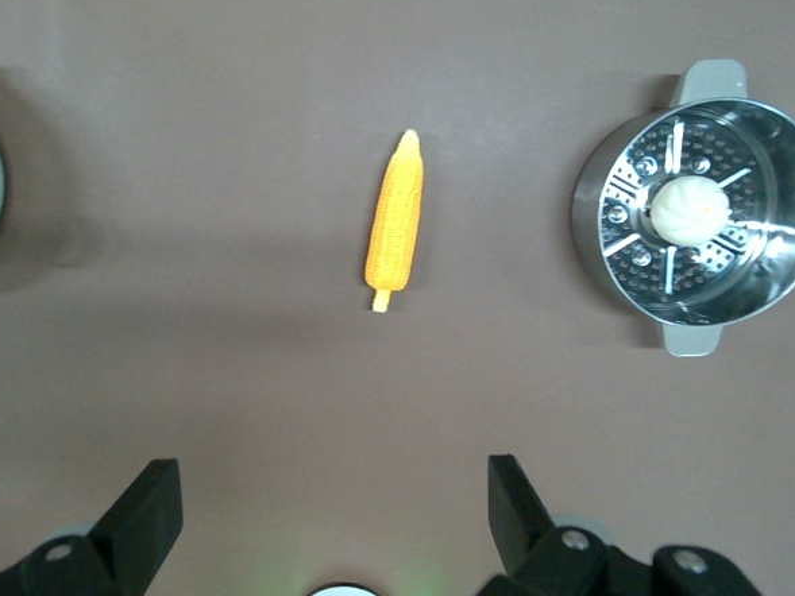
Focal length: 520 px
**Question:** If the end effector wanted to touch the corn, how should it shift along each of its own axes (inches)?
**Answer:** 1.8 inches right, then 3.3 inches up, then 16.3 inches forward

